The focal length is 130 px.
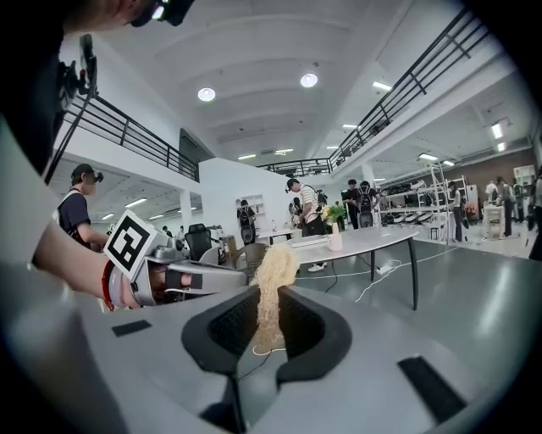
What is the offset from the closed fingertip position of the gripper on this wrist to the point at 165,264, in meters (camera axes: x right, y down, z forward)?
(-0.119, -0.002, 0.015)

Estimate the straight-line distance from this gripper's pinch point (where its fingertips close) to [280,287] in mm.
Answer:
17

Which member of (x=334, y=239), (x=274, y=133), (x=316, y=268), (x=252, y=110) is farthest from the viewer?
(x=274, y=133)

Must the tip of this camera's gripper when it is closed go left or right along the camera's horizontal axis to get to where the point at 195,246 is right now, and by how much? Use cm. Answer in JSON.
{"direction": "left", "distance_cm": 140.6}

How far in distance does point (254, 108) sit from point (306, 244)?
5.931m

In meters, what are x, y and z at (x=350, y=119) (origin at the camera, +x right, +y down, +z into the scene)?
(2.814, -3.641, 3.427)

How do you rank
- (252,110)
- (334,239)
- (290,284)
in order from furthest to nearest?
(252,110) → (334,239) → (290,284)

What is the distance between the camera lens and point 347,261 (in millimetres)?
2107

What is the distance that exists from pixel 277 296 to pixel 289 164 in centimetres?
664.6

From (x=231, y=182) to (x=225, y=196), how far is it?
53.7 centimetres

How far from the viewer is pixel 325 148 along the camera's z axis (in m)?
5.820

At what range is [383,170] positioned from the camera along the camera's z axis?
3.485 m

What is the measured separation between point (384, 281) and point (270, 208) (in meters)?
3.620

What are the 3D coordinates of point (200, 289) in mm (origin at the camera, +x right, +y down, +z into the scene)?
(-86, 83, 133)

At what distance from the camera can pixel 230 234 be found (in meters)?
4.182

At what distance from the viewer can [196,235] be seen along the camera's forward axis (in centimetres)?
223.9

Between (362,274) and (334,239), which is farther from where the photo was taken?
(362,274)

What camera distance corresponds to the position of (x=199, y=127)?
14.257 feet

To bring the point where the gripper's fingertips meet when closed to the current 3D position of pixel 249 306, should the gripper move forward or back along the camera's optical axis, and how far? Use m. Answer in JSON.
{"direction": "back", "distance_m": 0.022}

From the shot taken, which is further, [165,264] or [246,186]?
[246,186]

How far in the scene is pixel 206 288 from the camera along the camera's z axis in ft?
0.447

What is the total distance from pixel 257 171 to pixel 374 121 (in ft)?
13.789

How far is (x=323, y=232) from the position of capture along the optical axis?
1.959 m

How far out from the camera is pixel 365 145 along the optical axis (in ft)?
10.259

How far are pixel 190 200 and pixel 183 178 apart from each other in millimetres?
1104

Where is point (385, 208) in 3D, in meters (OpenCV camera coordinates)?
(3.439, -0.358, 3.089)

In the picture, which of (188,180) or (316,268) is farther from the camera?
(188,180)
